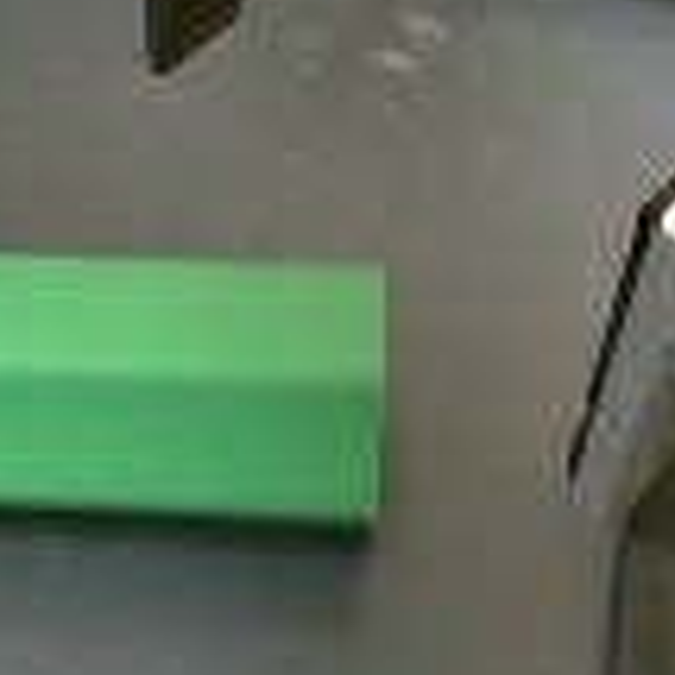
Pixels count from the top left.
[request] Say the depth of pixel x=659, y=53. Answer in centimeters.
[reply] 28.3 centimeters.
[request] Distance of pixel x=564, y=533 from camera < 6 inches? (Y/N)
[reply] N.
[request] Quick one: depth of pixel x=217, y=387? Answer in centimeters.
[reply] 17.9 centimeters.
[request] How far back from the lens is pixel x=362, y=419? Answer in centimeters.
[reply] 18.0 centimeters.
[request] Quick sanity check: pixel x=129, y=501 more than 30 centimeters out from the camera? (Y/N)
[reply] N.
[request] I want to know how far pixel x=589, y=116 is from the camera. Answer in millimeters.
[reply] 270 millimeters.
